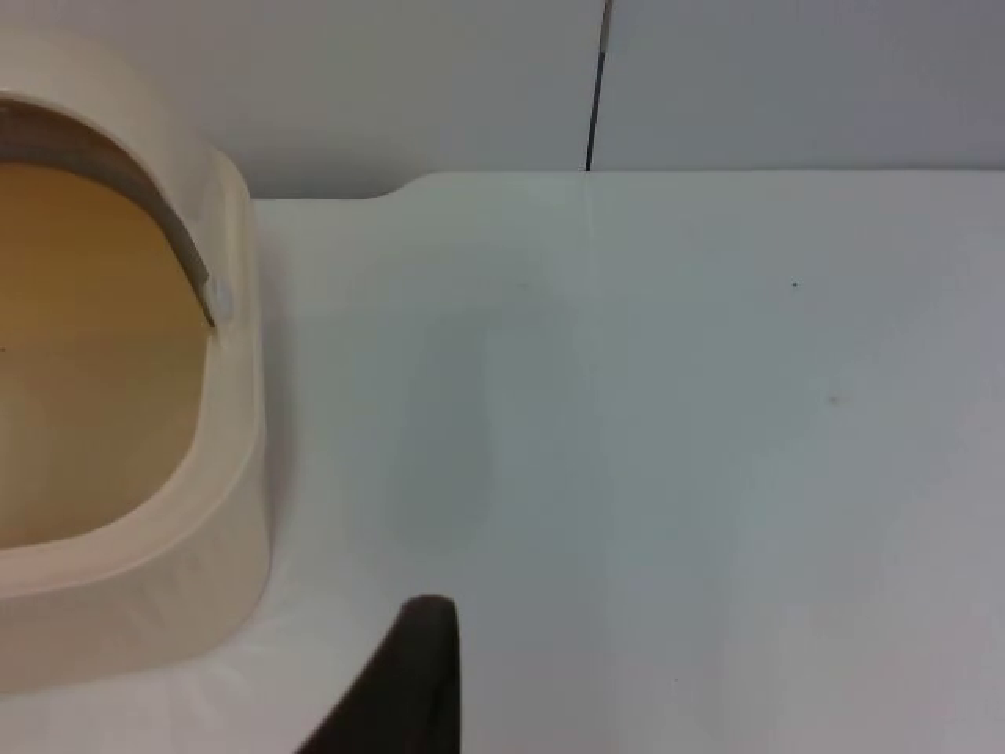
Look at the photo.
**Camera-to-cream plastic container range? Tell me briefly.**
Its depth is about 36.3 centimetres.

